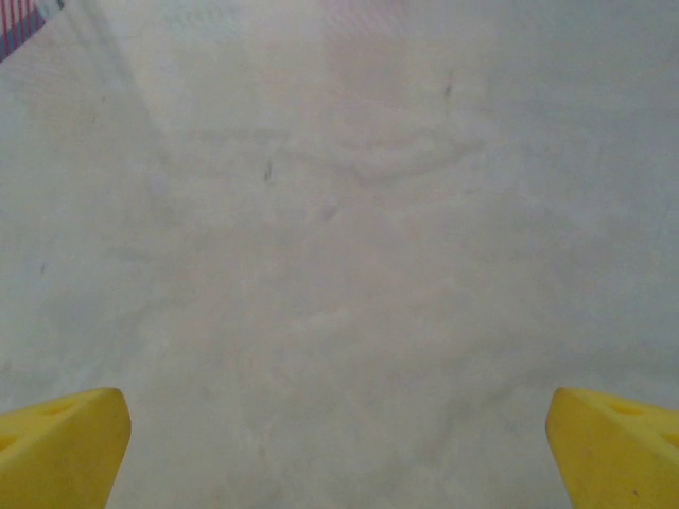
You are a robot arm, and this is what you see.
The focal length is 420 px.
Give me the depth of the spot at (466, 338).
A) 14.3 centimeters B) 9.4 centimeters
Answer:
A
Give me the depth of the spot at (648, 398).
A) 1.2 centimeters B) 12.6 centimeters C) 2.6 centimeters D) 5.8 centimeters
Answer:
B
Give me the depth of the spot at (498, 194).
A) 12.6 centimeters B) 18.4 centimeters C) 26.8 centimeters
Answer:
B
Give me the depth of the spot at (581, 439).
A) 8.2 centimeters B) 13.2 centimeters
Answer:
A
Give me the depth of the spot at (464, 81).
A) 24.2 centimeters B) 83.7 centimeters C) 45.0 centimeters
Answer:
A
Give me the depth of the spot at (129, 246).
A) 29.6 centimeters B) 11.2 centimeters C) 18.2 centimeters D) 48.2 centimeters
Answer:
C
